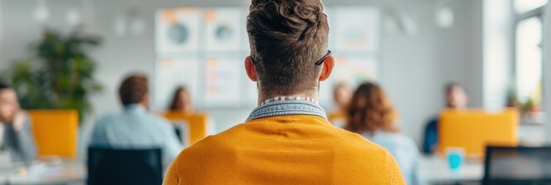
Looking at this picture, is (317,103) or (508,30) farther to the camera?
(508,30)

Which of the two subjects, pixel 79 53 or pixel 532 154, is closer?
pixel 532 154

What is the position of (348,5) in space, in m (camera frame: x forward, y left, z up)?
(9.35, -0.95, 1.14)

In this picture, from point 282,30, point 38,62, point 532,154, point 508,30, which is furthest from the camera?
point 38,62

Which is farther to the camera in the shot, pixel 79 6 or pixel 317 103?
pixel 79 6

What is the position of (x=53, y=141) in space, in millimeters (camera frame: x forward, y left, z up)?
(5346, 1651, -362)

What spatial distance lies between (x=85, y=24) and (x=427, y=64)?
15.1 feet

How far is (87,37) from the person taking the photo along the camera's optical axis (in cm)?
966

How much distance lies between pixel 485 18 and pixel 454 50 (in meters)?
1.02

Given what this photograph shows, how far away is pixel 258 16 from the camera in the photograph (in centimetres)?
116

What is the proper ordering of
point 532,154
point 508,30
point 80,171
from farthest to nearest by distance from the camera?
point 508,30 → point 80,171 → point 532,154

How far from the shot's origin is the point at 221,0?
943 centimetres

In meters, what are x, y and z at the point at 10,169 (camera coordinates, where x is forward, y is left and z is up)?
(4.42, 1.63, -0.48)

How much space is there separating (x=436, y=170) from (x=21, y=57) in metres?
7.05

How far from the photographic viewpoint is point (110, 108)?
9.86m

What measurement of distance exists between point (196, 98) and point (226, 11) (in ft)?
4.04

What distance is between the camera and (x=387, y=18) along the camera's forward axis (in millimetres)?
8186

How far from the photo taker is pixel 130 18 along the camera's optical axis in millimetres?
8065

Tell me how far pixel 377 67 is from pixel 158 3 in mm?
3013

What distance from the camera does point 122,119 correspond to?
166 inches

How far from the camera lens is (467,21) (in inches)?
366

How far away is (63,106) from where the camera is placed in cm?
927

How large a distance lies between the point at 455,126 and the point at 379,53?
4.79 m
